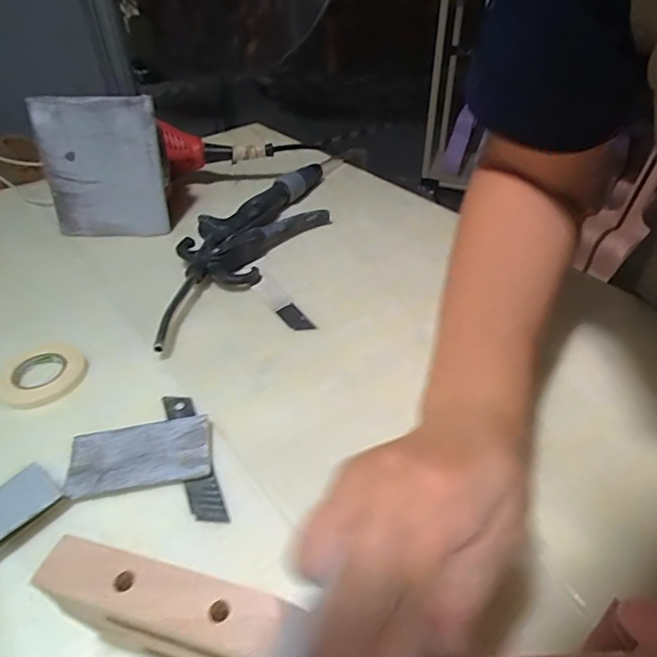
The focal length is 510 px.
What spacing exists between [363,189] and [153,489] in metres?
0.40

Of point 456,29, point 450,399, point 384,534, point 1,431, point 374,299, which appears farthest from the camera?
point 456,29

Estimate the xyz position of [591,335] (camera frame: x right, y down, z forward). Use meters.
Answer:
(0.187, 0.005, 0.360)

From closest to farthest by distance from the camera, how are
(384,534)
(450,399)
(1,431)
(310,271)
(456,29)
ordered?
(384,534) → (450,399) → (1,431) → (310,271) → (456,29)

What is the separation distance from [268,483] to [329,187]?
0.39m

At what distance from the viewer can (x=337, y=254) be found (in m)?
0.47

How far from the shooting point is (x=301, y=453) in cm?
29.4

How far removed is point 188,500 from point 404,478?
14.1 cm

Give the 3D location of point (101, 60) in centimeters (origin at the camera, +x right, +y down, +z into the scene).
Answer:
(-41.2, -48.4, 91.5)

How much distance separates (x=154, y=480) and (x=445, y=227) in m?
0.35

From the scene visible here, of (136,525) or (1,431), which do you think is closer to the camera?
(136,525)

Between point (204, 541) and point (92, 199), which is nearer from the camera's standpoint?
point (204, 541)

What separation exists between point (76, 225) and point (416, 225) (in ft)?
1.10

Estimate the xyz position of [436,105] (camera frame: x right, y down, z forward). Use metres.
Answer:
(0.376, -0.780, 1.765)

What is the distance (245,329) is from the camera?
38.4 cm

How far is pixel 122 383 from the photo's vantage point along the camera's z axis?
0.35 m

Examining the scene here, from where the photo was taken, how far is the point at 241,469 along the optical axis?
28.7cm

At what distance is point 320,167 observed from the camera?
1.904ft

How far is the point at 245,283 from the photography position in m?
0.42

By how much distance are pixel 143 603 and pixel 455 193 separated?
187.0 cm

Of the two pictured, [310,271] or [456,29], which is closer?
[310,271]

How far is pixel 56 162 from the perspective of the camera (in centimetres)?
47.0

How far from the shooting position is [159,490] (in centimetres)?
27.6
